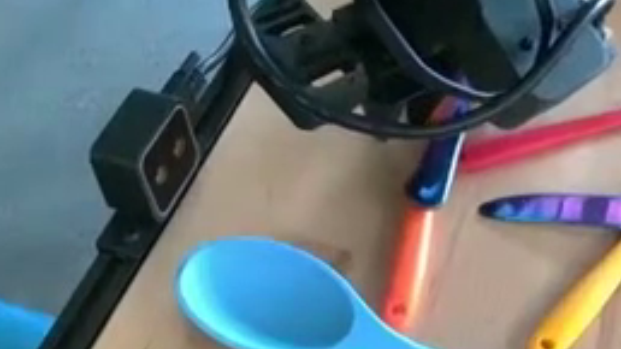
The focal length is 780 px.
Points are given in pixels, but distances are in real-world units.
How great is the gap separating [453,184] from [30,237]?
109.7cm

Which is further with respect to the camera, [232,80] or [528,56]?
[232,80]

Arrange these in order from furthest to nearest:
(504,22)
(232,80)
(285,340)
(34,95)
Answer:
1. (34,95)
2. (232,80)
3. (285,340)
4. (504,22)

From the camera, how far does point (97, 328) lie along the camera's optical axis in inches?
14.32

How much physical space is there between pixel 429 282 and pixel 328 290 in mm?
55

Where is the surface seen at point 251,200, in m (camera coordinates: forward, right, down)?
(0.407, -0.029, 0.014)

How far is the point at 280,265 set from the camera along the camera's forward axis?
362mm

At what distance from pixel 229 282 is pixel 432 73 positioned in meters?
0.131

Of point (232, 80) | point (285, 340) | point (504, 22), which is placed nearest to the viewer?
point (504, 22)

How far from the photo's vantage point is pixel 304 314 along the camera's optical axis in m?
0.352

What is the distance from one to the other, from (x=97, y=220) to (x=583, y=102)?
3.506ft

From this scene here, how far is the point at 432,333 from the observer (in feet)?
1.176

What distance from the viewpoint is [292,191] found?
411 mm

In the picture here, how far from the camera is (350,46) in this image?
1.120 feet

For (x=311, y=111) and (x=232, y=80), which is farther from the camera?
(x=232, y=80)

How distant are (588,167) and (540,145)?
29 millimetres

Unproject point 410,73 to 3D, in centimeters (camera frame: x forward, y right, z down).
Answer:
(33.0, 4.3, -4.2)

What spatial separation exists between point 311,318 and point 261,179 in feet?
0.309

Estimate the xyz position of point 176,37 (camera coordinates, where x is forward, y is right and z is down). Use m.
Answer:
(1.643, -0.265, -0.274)

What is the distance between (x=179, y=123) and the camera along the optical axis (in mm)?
384

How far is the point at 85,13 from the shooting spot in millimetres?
1692

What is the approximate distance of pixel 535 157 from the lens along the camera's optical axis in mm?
423
